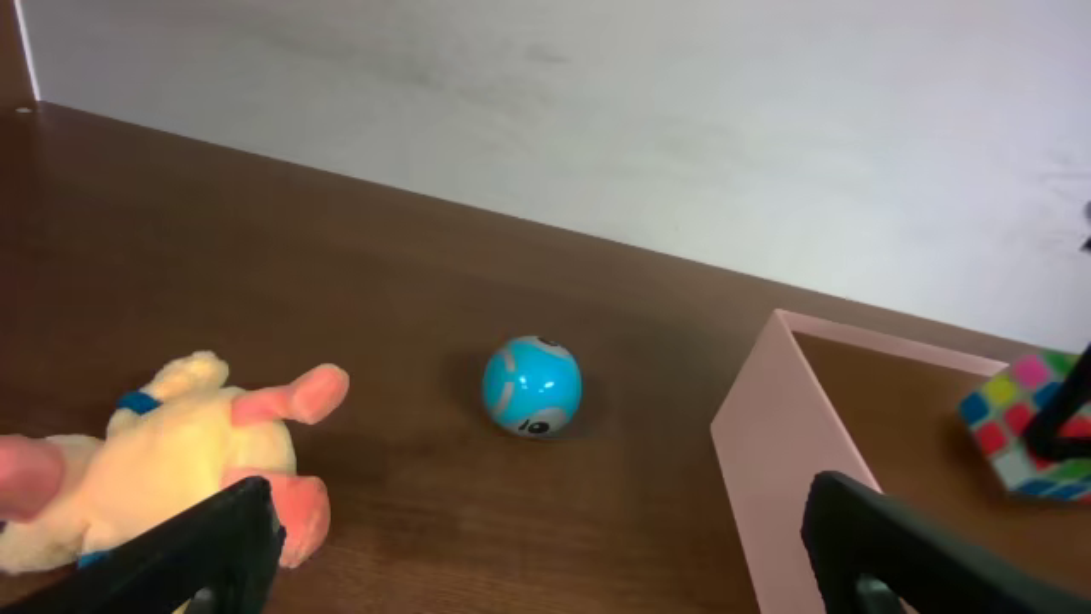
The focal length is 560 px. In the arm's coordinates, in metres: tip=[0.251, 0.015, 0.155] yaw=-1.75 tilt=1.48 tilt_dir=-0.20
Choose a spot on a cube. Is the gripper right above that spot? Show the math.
Cube: pixel (1020, 425)
Where the gripper would land: below the image
Gap right in the image ≈ 0.275 m
Gap up in the image ≈ 0.153 m
Image right, in the arm's axes = (cos(yaw), sin(yaw)) = (cos(-1.75), sin(-1.75)) = (-0.178, -0.984)
Image up, in the arm's axes = (-sin(yaw), cos(yaw)) = (0.984, -0.178)
Move = gap right × image right + gap up × image up = 0.275 × (-0.178, -0.984) + 0.153 × (0.984, -0.178) = (0.102, -0.298) m
Target = tip + move = (0.251, 0.015) + (0.102, -0.298) = (0.353, -0.283) m
Length of the move = √(0.102² + (-0.298)²) = 0.315 m
Lined up (within 0.02 m)? 0.315 ≥ 0.02, so no
